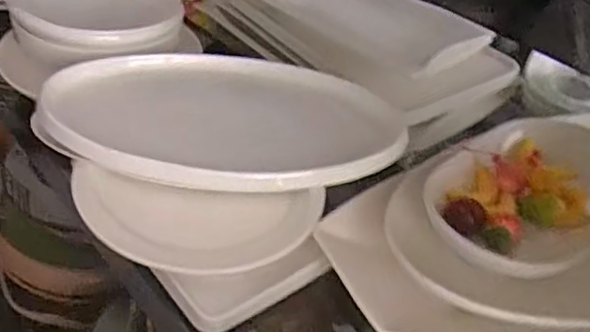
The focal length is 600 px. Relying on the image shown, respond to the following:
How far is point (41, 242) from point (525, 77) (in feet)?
2.242

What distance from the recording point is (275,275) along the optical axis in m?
0.510

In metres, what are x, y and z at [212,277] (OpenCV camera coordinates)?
(-0.069, 0.091, 0.494)

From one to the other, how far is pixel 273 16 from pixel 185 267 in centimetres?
44.9

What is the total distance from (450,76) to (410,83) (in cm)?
7.0

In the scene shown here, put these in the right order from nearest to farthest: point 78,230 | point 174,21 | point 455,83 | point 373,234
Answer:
point 373,234 → point 174,21 → point 455,83 → point 78,230

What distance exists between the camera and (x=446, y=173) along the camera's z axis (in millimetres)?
594

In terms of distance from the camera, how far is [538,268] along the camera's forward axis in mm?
518

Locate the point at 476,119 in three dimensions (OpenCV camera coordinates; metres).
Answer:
(0.215, -0.057, 0.745)

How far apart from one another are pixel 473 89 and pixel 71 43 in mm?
464

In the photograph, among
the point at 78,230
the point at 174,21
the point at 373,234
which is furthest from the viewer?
the point at 78,230

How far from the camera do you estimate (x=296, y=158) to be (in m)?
0.540

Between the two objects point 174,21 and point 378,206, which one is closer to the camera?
point 378,206

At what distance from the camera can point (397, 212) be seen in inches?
22.59

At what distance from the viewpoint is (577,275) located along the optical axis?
51.0 centimetres

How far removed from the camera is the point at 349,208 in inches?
22.47

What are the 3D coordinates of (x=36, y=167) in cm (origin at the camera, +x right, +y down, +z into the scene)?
(-37.5, 0.3, 83.2)

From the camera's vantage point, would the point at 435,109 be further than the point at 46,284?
No

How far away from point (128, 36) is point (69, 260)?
353 millimetres

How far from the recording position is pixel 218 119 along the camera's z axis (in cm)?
59.8

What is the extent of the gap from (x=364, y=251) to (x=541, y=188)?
0.599ft

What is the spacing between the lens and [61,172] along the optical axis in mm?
811

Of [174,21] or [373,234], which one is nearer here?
[373,234]
